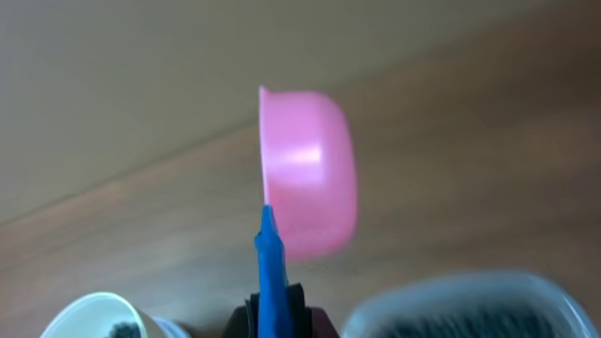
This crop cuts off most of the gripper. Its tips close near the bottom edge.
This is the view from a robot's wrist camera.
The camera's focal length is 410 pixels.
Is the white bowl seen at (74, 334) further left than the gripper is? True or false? true
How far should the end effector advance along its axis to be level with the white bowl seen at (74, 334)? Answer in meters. 0.246 meters ahead.
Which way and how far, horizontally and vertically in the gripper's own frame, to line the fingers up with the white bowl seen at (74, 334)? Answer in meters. Go 0.222 meters to the left and 0.257 meters down.
